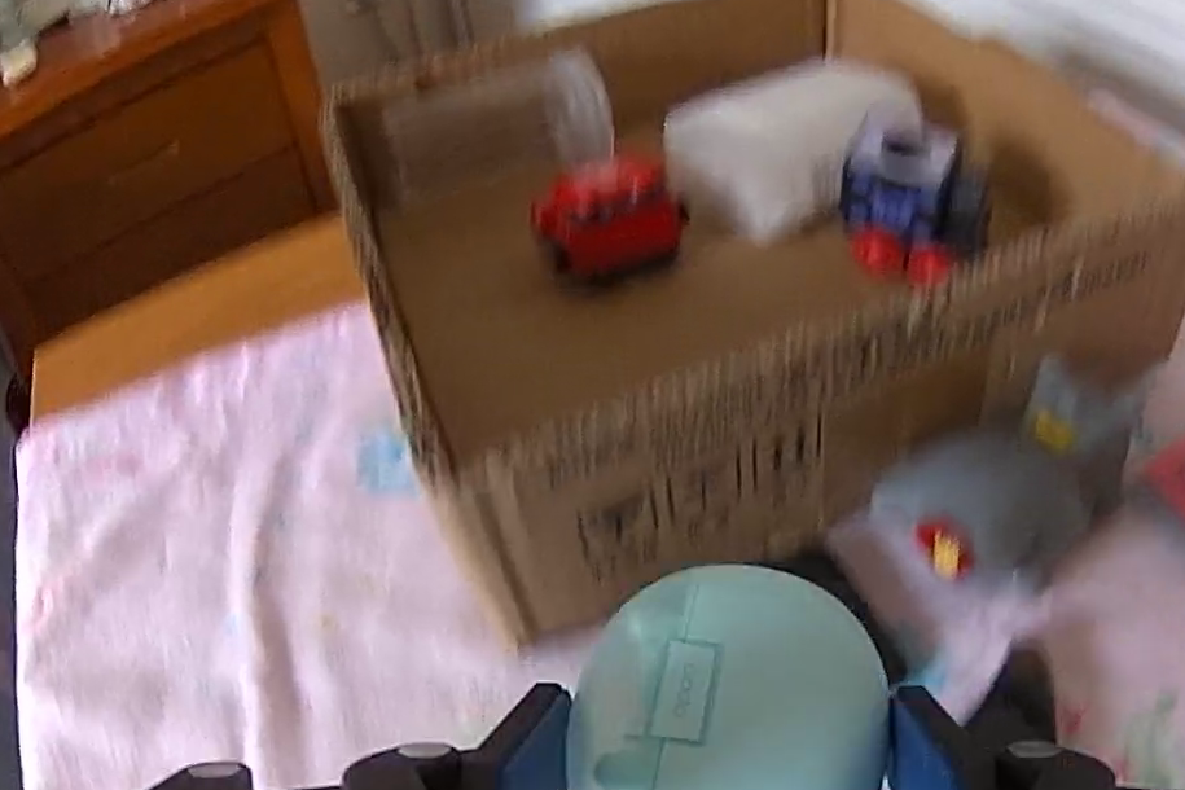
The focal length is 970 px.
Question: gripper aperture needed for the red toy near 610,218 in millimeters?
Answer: ~51 mm

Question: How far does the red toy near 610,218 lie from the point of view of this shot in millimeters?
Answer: ~323 mm

